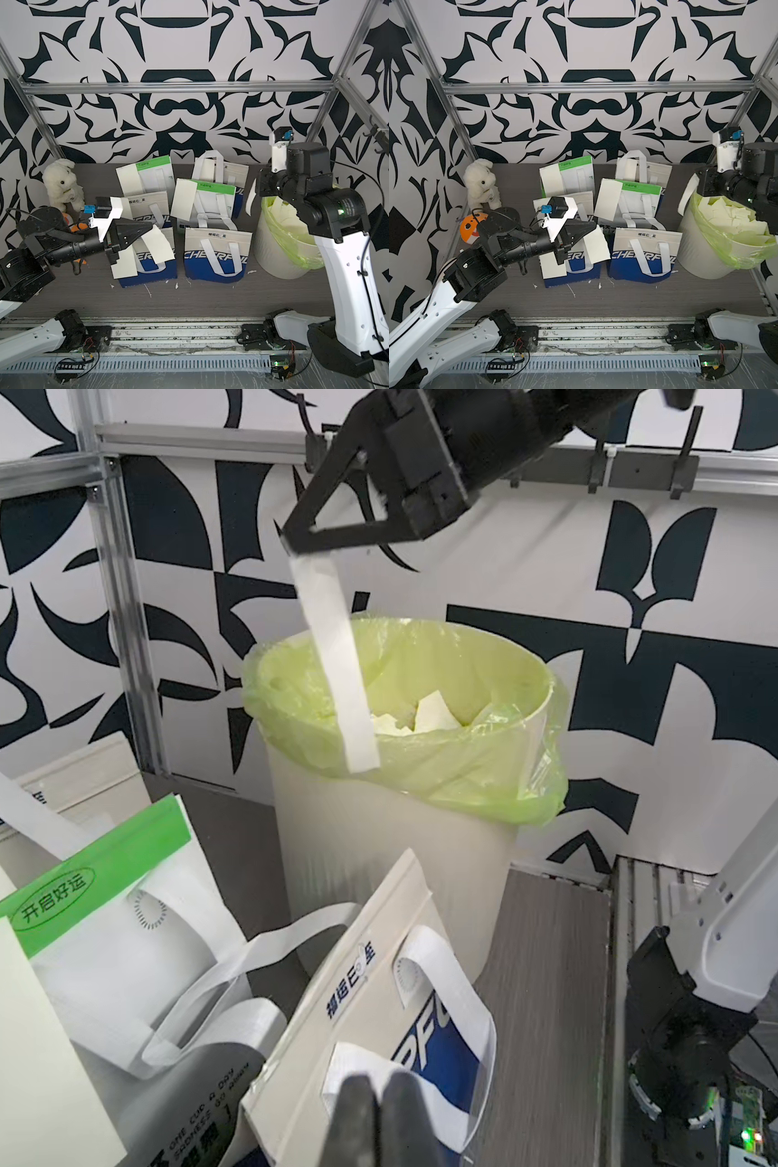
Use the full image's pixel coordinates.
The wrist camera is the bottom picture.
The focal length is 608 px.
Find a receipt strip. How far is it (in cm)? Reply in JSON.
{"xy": [336, 659], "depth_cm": 37.8}
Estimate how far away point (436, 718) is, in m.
0.667
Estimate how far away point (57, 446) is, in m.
0.750
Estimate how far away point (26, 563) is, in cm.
74.5
